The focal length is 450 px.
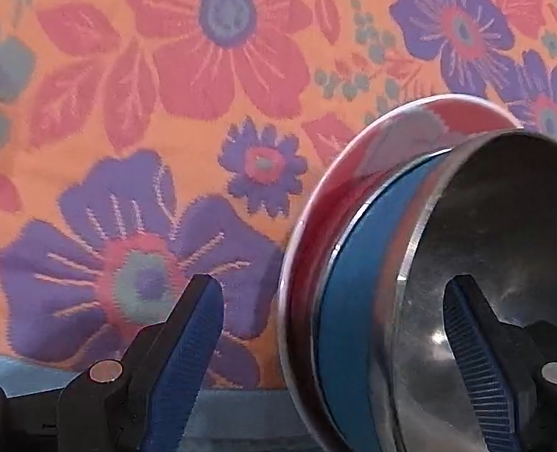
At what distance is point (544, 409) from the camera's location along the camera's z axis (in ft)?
0.229

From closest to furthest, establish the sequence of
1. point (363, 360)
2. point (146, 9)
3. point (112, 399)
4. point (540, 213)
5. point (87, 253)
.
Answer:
point (112, 399) < point (363, 360) < point (540, 213) < point (87, 253) < point (146, 9)

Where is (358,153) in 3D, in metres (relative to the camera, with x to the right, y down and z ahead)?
(0.026, -0.023, 0.142)

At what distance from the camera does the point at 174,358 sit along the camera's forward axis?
92 mm

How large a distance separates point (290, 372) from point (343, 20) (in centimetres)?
19.1

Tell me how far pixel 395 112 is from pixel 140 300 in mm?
118

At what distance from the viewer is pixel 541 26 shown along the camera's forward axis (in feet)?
1.001

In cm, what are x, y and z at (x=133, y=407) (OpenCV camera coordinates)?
(-2.8, 3.5, 7.7)

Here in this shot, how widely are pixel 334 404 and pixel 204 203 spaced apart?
10.4cm

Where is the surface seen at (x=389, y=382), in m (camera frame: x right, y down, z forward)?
(0.022, 0.034, 0.089)

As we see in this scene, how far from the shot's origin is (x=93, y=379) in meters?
0.081

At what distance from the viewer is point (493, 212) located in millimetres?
151

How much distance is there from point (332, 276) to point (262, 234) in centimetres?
8.0

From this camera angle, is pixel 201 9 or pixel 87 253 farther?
pixel 201 9

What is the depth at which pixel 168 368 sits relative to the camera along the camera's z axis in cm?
8.8

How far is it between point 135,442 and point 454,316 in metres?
0.082

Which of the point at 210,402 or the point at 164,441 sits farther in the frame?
the point at 210,402

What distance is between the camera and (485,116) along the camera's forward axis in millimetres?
155

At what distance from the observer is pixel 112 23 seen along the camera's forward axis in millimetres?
183

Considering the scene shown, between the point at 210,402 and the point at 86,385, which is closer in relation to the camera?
the point at 86,385

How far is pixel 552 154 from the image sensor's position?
4.90 inches

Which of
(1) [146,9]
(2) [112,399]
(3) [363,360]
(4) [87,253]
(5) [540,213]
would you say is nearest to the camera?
(2) [112,399]
